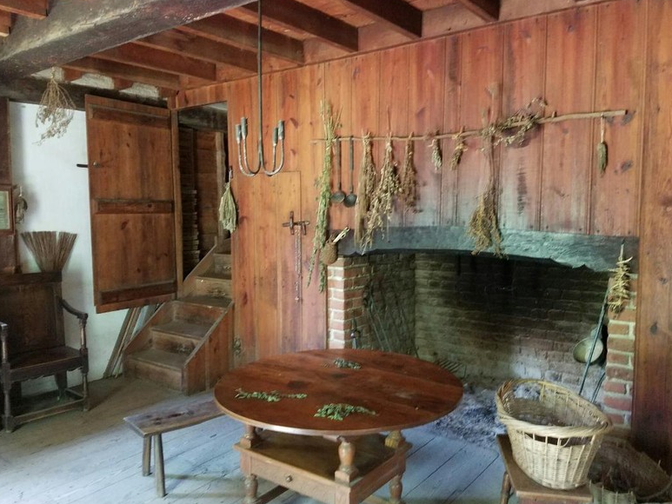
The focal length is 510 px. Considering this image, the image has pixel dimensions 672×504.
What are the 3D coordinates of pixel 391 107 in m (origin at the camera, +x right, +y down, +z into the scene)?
(0.32, -0.84, 2.97)

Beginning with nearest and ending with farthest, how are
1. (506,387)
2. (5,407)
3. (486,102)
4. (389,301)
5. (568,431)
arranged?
(568,431)
(506,387)
(486,102)
(5,407)
(389,301)

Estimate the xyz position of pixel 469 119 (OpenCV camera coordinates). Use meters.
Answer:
(0.70, -0.70, 2.68)

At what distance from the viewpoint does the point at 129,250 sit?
402cm

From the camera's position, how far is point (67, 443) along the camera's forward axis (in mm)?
3013

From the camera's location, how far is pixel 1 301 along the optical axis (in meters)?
3.48

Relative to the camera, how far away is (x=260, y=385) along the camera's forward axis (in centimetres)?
210

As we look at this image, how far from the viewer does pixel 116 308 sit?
13.0 ft

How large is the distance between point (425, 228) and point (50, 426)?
8.76 feet

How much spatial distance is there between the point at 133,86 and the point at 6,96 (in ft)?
3.01

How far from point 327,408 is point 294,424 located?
6.5 inches

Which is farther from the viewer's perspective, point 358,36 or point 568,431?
point 358,36

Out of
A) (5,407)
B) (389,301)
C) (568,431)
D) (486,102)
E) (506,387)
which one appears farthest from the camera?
(389,301)

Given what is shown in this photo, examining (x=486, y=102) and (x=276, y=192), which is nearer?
(x=486, y=102)

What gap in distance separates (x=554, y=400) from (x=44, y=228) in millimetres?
3558

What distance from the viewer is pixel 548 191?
246cm

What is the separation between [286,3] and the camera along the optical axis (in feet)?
8.52

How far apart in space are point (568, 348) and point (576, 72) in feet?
6.42

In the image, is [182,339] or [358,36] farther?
[182,339]

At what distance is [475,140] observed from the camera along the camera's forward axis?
2660 millimetres

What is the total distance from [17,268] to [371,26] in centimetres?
291

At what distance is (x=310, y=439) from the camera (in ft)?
7.32

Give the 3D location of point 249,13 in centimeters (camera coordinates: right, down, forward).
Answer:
(-45, -123, 264)
